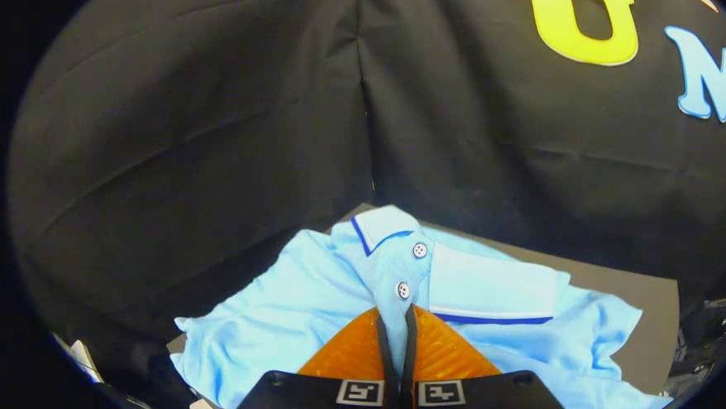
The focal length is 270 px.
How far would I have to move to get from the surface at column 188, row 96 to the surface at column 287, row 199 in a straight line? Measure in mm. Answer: I'd say 399mm.
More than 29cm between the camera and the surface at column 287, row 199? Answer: Yep
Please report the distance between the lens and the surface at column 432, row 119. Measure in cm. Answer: It's about 69.6cm away.
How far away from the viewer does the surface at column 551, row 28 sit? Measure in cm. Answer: 39.3cm, roughly.
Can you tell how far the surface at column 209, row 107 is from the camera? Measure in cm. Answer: Around 50.0cm.
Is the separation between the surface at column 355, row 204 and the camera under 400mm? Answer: Nope
